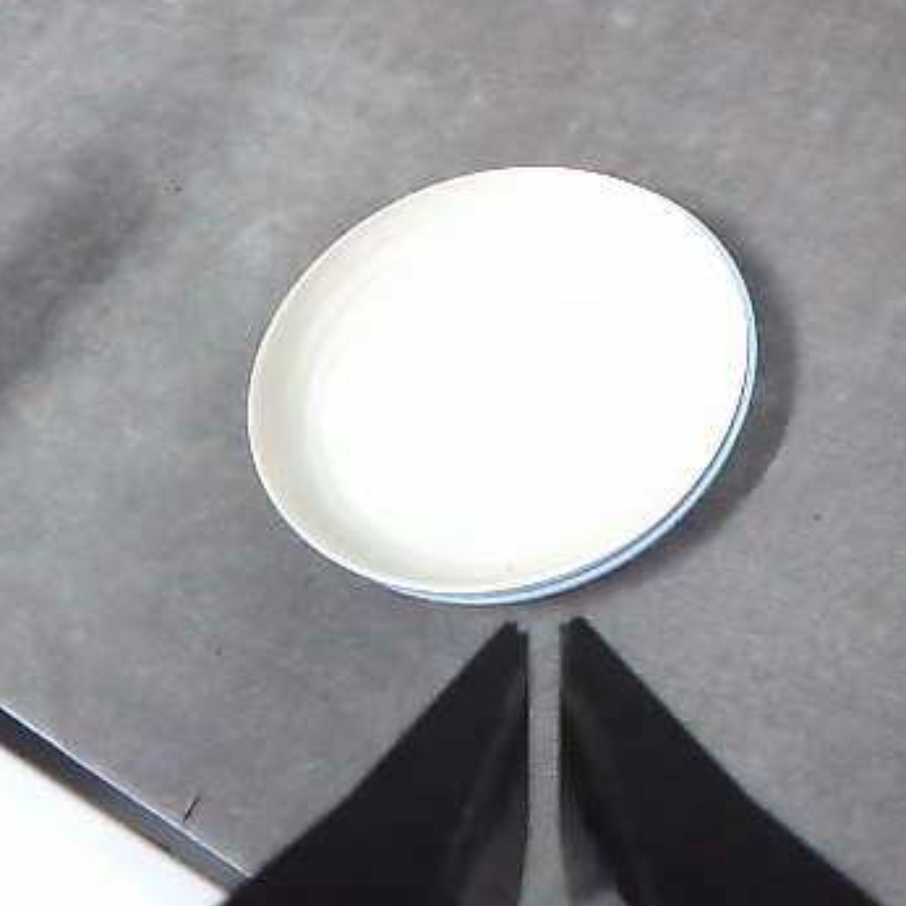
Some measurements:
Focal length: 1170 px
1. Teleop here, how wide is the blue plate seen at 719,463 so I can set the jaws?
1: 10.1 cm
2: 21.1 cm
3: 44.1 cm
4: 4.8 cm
2
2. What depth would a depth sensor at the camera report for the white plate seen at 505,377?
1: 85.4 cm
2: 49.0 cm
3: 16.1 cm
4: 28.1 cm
2
